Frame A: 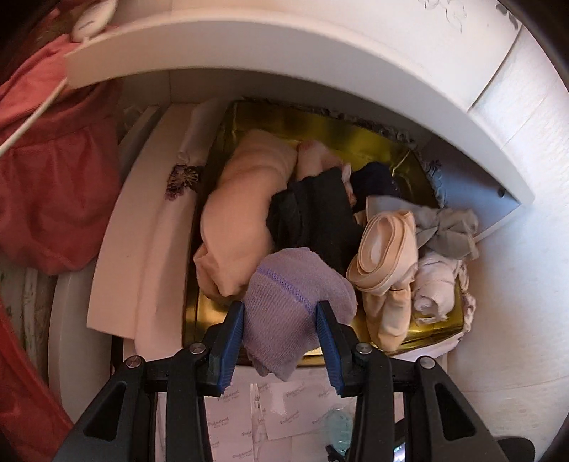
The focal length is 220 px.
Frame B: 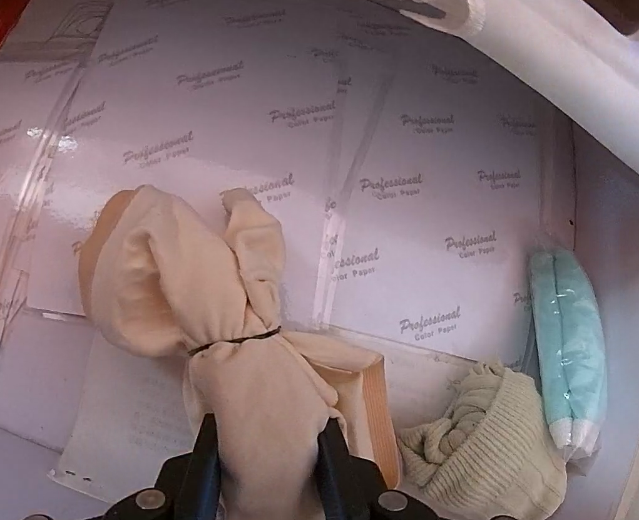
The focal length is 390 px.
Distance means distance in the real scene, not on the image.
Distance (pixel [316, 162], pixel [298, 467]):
131 mm
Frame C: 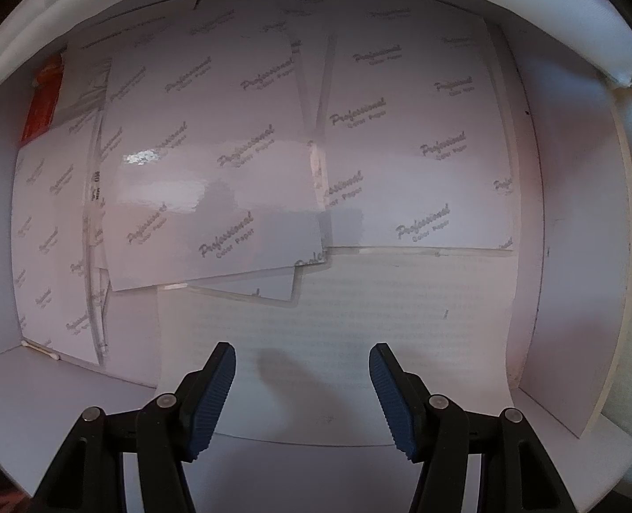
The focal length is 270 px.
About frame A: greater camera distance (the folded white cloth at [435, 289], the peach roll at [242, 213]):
the folded white cloth
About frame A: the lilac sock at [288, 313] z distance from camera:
107 mm
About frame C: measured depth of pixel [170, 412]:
61 mm
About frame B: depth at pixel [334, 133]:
181 mm
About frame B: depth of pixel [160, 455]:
138 mm
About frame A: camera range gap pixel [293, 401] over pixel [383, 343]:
87 mm
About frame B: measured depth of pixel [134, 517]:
57 mm
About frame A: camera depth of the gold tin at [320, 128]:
274 mm
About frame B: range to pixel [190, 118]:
167 mm
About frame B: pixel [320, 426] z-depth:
100 mm
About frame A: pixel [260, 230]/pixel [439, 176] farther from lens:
pixel [439, 176]
